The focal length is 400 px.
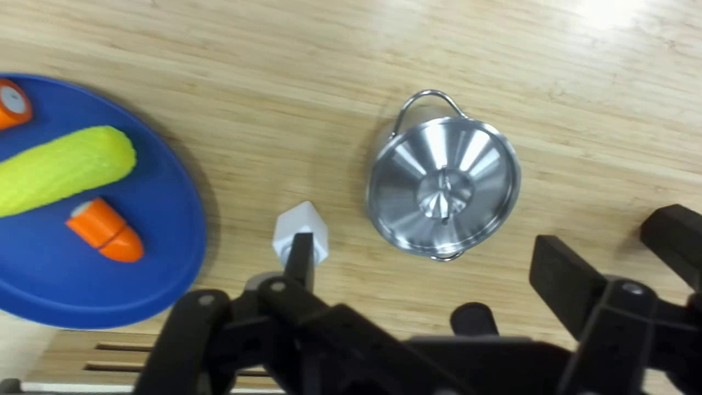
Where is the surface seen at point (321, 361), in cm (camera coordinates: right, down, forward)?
(-0.7, 3.8, 9.3)

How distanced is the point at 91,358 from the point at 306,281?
39.7cm

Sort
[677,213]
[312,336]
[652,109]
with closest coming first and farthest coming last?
[312,336] < [652,109] < [677,213]

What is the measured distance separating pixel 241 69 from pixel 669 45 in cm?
34.8

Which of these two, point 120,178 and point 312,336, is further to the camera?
point 120,178

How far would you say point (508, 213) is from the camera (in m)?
0.323

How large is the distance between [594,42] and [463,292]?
10.47 inches

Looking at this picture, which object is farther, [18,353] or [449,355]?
[18,353]

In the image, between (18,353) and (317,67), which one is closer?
(317,67)

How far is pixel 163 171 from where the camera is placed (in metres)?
0.350

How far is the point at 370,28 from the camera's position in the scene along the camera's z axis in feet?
1.013

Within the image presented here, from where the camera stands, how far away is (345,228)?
15.46 inches

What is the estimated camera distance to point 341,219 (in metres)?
0.388

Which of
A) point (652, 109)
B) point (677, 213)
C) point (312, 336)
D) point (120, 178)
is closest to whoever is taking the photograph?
point (312, 336)

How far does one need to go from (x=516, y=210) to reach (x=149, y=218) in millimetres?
349

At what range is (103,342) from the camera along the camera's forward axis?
42.6cm

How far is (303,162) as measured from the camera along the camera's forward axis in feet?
1.174

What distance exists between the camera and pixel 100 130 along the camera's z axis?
299 millimetres

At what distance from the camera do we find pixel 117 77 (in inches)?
12.39

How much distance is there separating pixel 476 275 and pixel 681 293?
0.245 meters

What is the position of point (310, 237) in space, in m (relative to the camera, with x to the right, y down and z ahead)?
(-0.016, 0.014, 0.152)

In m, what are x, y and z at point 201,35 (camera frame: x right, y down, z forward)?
(-0.114, -0.124, 0.304)

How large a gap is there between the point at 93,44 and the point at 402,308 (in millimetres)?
373
